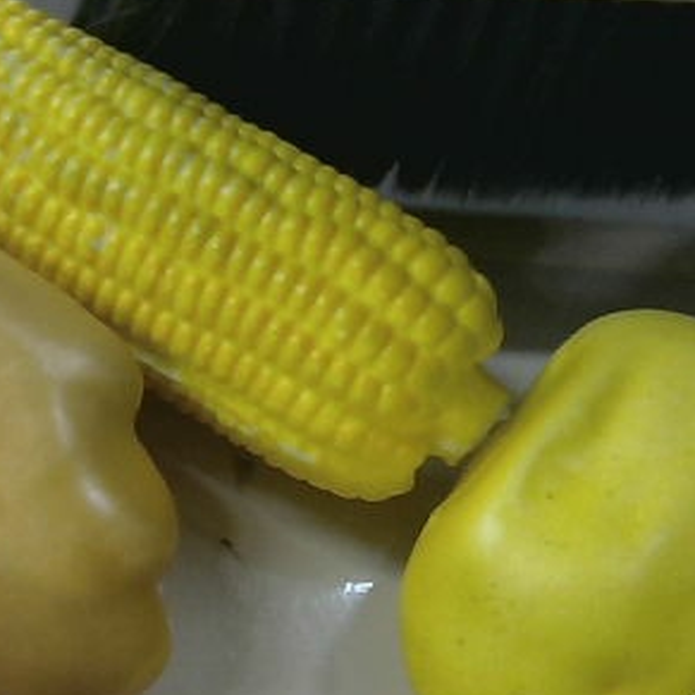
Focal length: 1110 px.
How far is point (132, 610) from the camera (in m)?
0.171
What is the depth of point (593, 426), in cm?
17.6
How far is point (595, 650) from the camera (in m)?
0.164
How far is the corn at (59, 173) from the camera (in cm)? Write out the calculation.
True size: about 3.8 cm
Endpoints: (10, 251), (133, 57)
Size in pixels = sqrt((133 - 10)^2 + (251 - 57)^2) = 230 px
Distance = focal length * true size / size in pixels = 1110 * 3.8 / 230 = 18.3 cm
